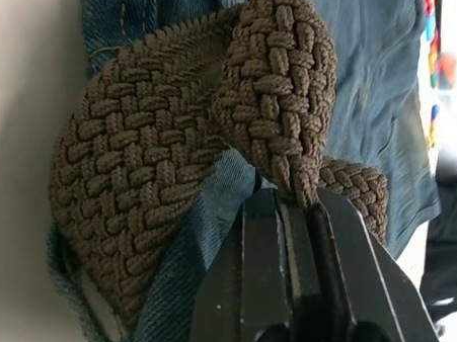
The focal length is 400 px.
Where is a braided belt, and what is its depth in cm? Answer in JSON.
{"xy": [240, 77], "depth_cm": 8.1}
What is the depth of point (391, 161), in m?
0.364
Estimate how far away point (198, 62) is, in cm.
9.3
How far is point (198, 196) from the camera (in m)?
0.092
